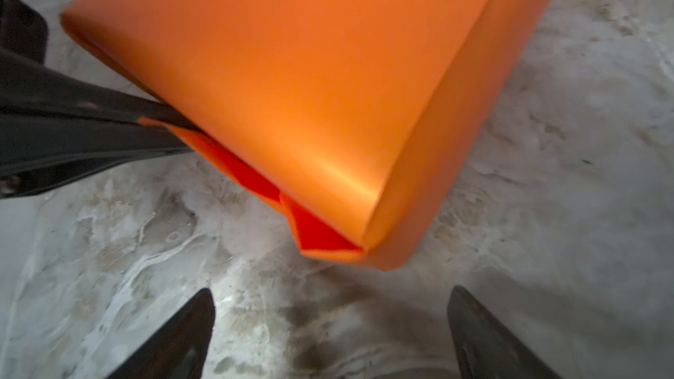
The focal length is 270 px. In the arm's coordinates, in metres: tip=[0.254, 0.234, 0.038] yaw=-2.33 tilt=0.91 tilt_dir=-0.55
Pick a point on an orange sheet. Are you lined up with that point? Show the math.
Orange sheet: at (331, 38)
Spot straight below the gripper: (346, 298)
Error right in the image ≈ 0.012 m (measured parallel to the ground, though from here the point appears left of the landing spot)
Error up in the image ≈ 0.060 m
Image right, in the arm's axes = (cos(yaw), sin(yaw)) = (cos(-2.33), sin(-2.33)) = (-0.688, -0.725)
Image up, in the arm's axes = (-sin(yaw), cos(yaw)) = (0.725, -0.688)
Move = error right * image right + error up * image up = 0.012 * (-0.688, -0.725) + 0.060 * (0.725, -0.688) = (0.035, -0.050) m
New position = tip + move = (0.254, 0.234) + (0.035, -0.050) = (0.289, 0.184) m
Distance to move = sqrt(0.035^2 + (-0.050)^2) = 0.061 m
Lined up (within 0.02 m)? 0.061 >= 0.02, so no
